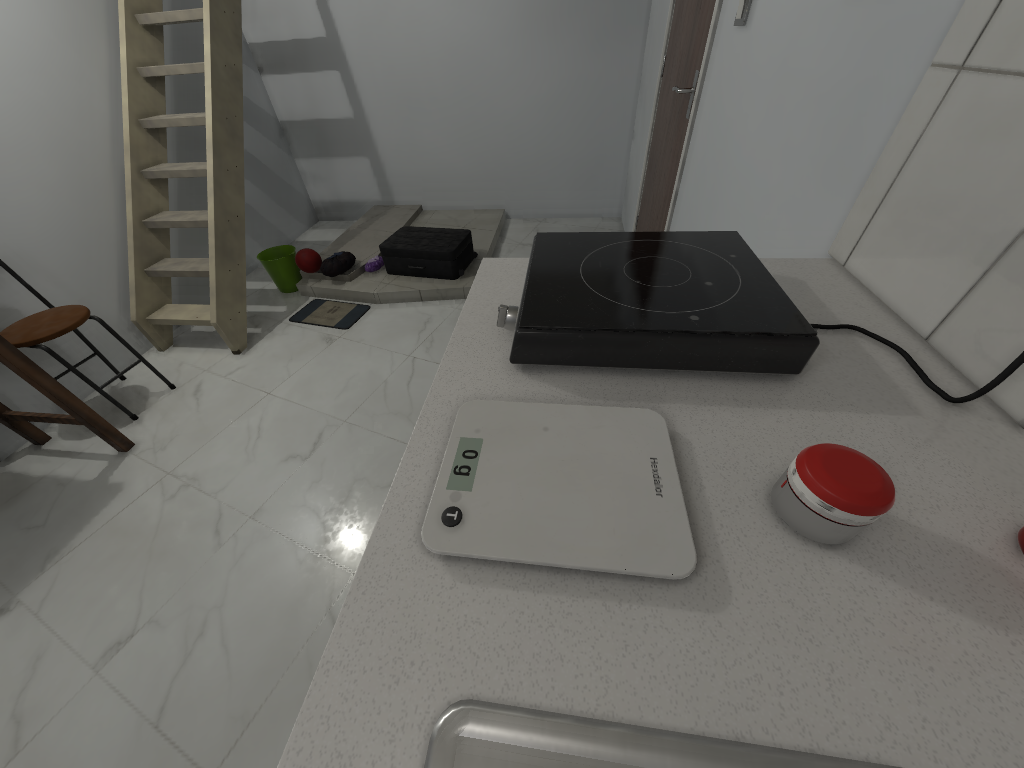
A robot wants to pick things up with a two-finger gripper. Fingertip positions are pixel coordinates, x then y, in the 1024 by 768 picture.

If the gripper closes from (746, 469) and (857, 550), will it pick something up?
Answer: No

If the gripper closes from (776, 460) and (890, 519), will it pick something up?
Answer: Yes

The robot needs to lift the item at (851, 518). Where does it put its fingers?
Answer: [[775, 457], [888, 535]]

